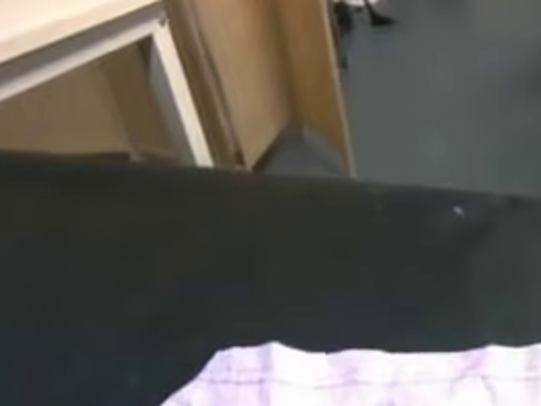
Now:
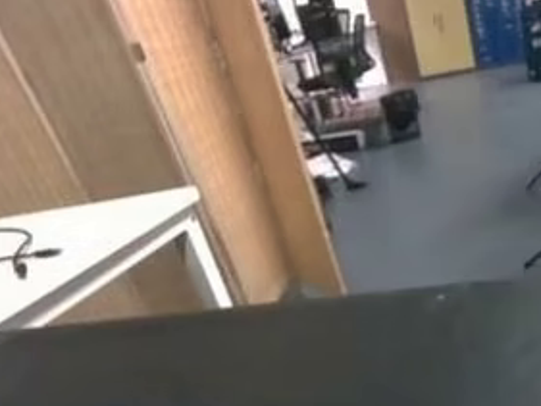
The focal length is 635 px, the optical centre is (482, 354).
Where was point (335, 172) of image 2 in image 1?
[361, 0]
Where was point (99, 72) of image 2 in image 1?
out of view
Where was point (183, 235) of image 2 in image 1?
[148, 41]
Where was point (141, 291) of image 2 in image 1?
[118, 103]
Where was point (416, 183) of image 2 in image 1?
[450, 32]
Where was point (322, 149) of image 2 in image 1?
out of view
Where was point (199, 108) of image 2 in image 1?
out of view
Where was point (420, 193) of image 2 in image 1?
[452, 44]
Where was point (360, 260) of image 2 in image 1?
[374, 111]
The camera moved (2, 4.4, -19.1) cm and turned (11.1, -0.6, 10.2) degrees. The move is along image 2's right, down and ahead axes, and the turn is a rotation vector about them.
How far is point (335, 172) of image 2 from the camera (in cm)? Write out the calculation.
In image 1: (361, 0)
Lens distortion: small
Corrected for the turn = (361, 0) rotated by (-11.1, 0.6, -10.2) degrees = (332, 171)
Disparity in x = 332 - 335 = -3 px, too small to triangulate
Estimated depth ≈ 428.6 cm
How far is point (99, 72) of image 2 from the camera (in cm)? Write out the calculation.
In image 1: out of view, so can't triangulate
Estimated depth ≈ 182.2 cm
